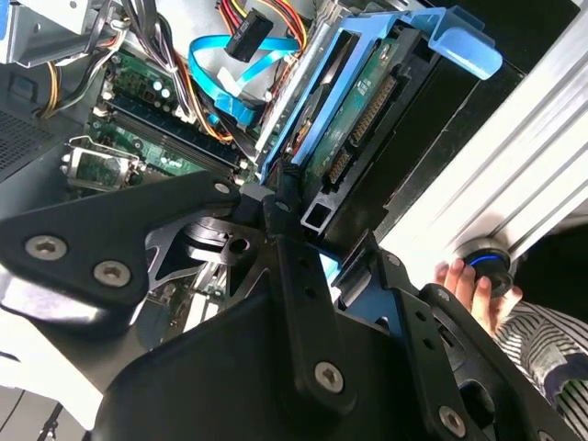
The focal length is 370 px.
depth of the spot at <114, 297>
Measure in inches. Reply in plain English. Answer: From the viewpoint of this photo, the spot at <114, 297> is 2.5 inches away.
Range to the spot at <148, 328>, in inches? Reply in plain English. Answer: Measured from the camera, the spot at <148, 328> is 16.1 inches away.
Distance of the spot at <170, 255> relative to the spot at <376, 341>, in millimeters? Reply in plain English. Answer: The distance separating the spot at <376, 341> and the spot at <170, 255> is roughly 58 millimeters.
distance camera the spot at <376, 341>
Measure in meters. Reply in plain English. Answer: From the viewpoint of this photo, the spot at <376, 341> is 0.085 meters away.
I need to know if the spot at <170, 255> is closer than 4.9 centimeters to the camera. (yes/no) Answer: no
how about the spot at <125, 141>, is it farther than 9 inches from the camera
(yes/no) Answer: yes
